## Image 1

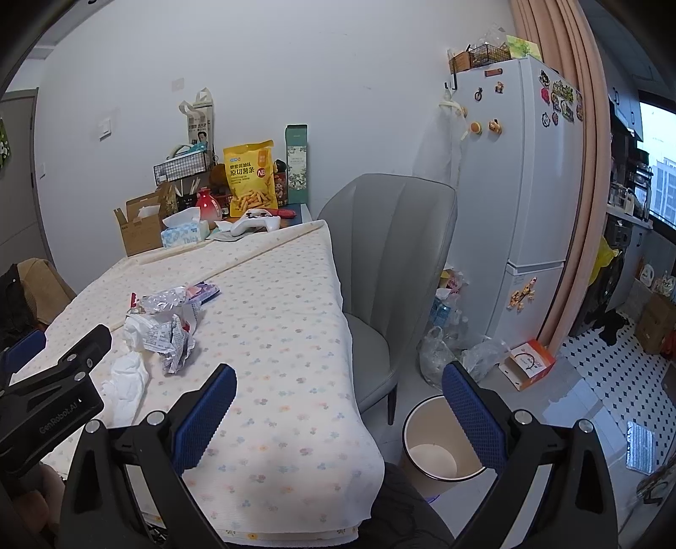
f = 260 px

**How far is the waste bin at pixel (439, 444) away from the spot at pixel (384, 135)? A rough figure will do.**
1271 mm

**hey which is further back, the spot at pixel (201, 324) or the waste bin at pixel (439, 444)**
the waste bin at pixel (439, 444)

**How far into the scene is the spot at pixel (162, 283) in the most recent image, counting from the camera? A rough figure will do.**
478 mm

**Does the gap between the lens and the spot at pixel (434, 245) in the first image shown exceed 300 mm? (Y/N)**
Y

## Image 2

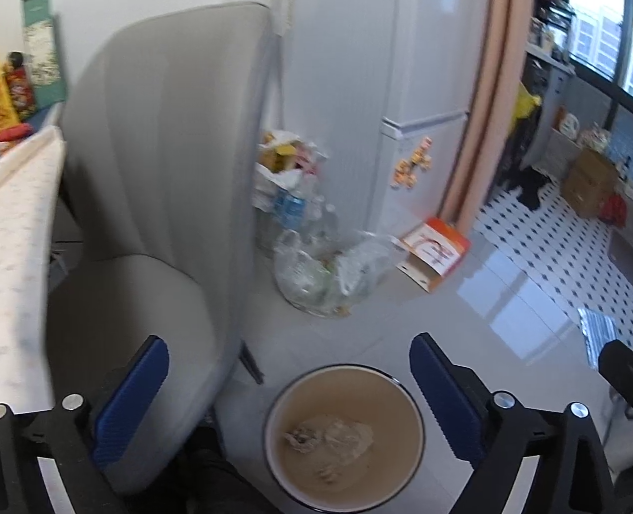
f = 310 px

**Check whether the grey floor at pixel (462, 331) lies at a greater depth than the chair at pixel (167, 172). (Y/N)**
Y

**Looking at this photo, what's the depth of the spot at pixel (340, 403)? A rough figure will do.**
568 mm

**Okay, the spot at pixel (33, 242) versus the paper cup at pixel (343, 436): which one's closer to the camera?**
the spot at pixel (33, 242)

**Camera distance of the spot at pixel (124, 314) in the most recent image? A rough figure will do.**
469 mm

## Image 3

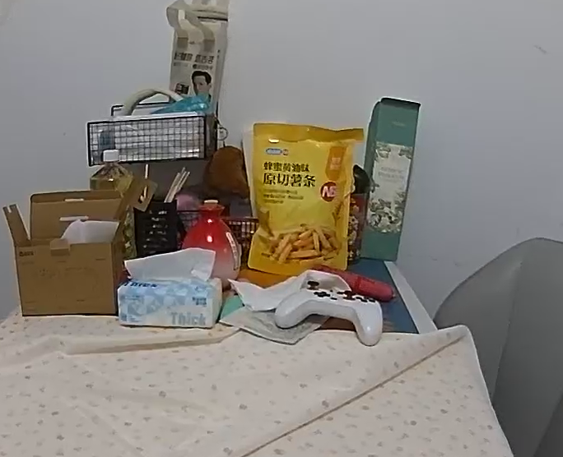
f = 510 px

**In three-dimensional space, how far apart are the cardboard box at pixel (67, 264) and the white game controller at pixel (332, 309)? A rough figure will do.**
397 mm

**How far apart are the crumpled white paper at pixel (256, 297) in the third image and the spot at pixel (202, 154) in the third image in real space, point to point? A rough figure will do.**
375 mm

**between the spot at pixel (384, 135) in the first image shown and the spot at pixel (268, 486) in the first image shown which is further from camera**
the spot at pixel (384, 135) in the first image shown

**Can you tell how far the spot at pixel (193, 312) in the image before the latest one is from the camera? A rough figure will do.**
489 mm

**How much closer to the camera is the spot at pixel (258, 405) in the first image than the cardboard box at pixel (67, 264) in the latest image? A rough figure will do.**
466 mm

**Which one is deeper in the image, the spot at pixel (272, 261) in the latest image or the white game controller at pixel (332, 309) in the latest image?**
the spot at pixel (272, 261) in the latest image

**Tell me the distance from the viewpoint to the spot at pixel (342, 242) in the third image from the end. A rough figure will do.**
823 mm

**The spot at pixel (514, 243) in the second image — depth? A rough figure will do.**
1346 mm

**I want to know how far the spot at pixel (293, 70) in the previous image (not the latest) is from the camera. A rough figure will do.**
909 mm

